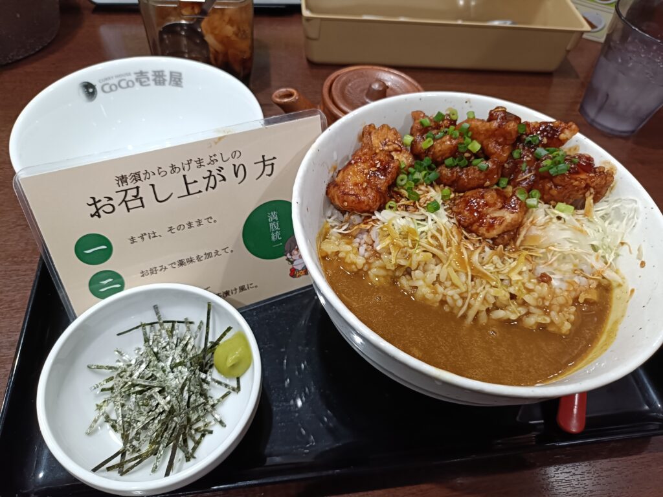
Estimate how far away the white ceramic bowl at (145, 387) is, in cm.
25.1
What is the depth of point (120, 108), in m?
0.288
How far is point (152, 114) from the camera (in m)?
0.288
